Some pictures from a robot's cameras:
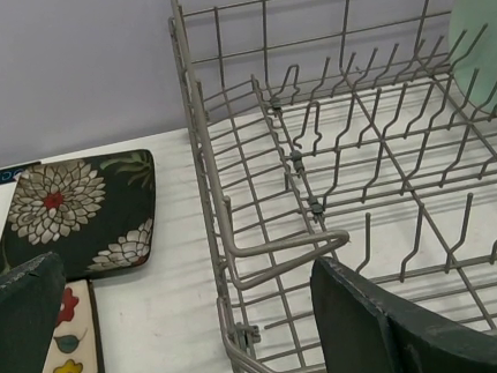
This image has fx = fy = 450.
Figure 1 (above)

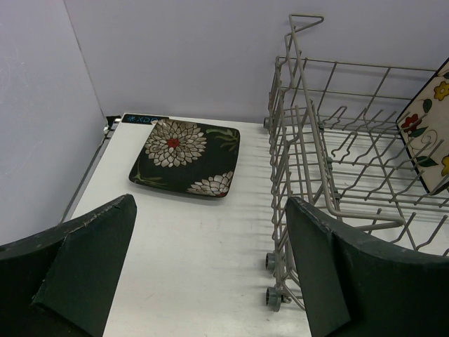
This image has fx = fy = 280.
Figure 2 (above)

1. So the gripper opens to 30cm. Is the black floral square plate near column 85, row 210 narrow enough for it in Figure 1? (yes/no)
yes
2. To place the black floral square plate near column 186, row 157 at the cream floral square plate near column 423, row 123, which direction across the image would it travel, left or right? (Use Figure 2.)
right
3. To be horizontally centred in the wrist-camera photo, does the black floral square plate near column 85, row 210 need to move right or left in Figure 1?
right
